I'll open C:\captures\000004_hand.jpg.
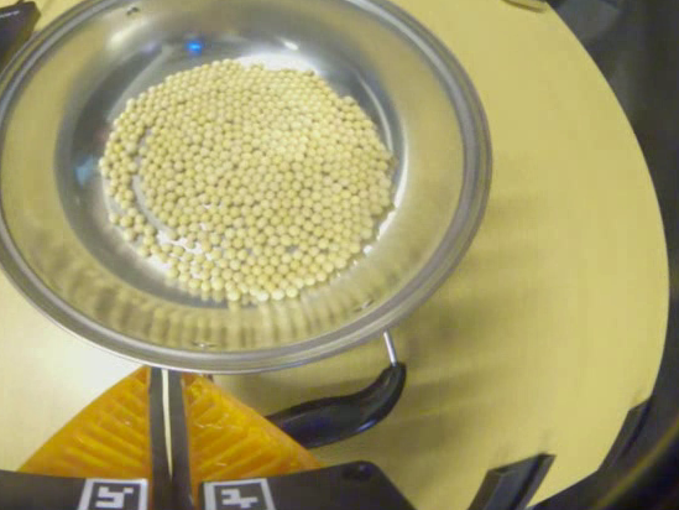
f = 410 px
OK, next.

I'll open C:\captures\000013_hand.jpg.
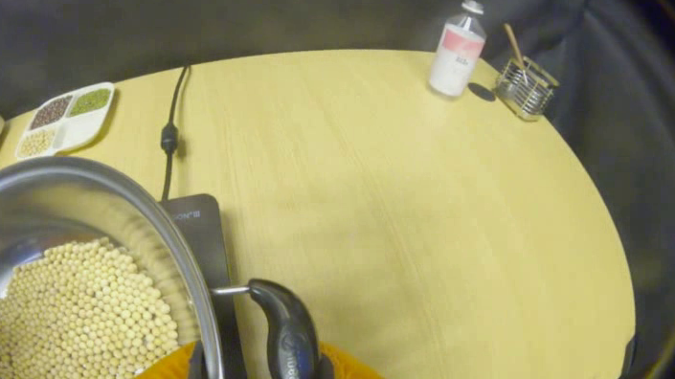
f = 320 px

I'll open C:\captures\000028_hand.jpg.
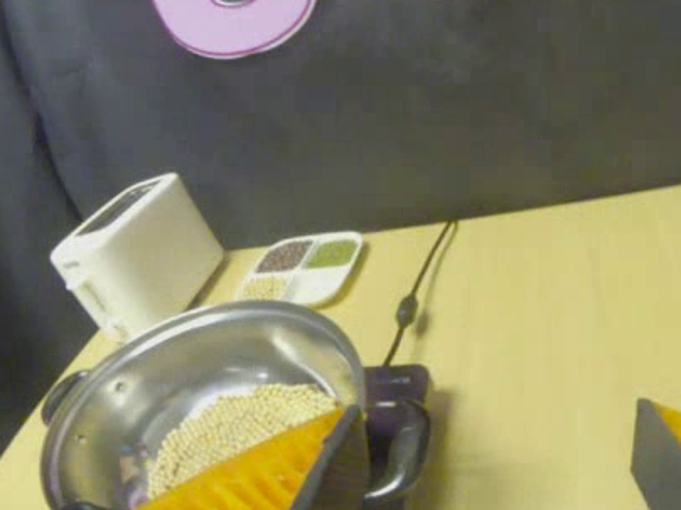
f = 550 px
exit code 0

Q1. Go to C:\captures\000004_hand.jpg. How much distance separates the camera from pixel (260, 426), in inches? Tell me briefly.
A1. I'd say 4.2 in.

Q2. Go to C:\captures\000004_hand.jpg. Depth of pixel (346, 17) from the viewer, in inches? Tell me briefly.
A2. 8.3 in.

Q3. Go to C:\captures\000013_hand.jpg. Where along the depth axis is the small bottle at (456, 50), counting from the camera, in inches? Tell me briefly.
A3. The depth is 15.0 in.

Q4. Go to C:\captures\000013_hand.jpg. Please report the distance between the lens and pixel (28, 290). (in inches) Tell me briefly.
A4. Somewhere near 5.0 in.

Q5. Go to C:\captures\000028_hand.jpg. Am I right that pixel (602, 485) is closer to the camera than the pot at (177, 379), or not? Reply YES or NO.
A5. YES

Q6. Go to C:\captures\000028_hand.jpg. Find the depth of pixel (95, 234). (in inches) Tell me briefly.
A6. It's roughly 23.8 in from the lens.

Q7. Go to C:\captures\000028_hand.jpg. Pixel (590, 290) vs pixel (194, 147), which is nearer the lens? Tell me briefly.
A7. That's pixel (590, 290).

